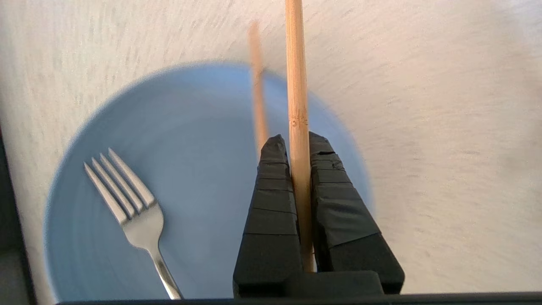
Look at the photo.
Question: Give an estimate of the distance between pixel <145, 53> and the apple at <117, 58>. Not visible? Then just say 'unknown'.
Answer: unknown

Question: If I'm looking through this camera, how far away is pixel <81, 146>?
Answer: 0.184 meters

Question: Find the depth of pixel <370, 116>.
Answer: 0.233 meters

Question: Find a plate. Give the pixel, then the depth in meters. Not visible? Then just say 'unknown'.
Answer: <191, 140>, 0.211 meters

